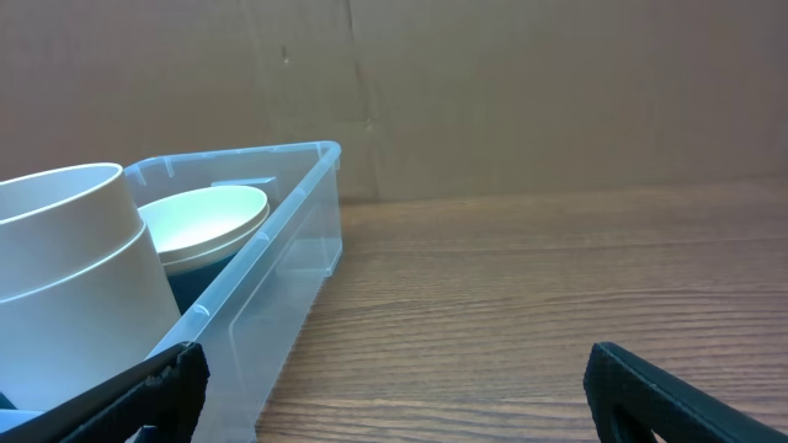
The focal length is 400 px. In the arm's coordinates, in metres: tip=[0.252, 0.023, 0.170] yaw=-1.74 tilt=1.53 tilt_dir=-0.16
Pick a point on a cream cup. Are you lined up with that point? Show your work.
Cream cup: at (74, 283)
Going straight down, the gripper lands: below the picture
Offset right in the picture ~ -0.139 m
Offset up in the picture ~ 0.071 m
Picture right, in the arm's axes = (cos(yaw), sin(yaw)) = (cos(-1.74), sin(-1.74)) = (-0.168, -0.986)
Picture up, in the arm's axes = (-sin(yaw), cos(yaw)) = (0.986, -0.168)
Move = offset right * picture right + offset up * picture up = -0.139 * (-0.168, -0.986) + 0.071 * (0.986, -0.168) = (0.093, 0.125) m
New position = tip + move = (0.252, 0.023) + (0.093, 0.125) = (0.345, 0.148) m
Distance to move = sqrt(0.093**2 + 0.125**2) = 0.156 m
Lined up (within 0.02 m)? 0.156 >= 0.02, so no
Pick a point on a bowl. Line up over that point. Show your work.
Bowl: at (202, 222)
Going straight down, the gripper lands: below the picture
Offset right in the picture ~ -0.237 m
Offset up in the picture ~ 0.343 m
Picture right, in the arm's axes = (cos(yaw), sin(yaw)) = (cos(-1.74), sin(-1.74)) = (-0.168, -0.986)
Picture up, in the arm's axes = (-sin(yaw), cos(yaw)) = (0.986, -0.168)
Move = offset right * picture right + offset up * picture up = -0.237 * (-0.168, -0.986) + 0.343 * (0.986, -0.168) = (0.378, 0.176) m
New position = tip + move = (0.252, 0.023) + (0.378, 0.176) = (0.630, 0.199) m
Distance to move = sqrt(0.378**2 + 0.176**2) = 0.417 m
Lined up already (within 0.02 m)? 0.417 >= 0.02, so no
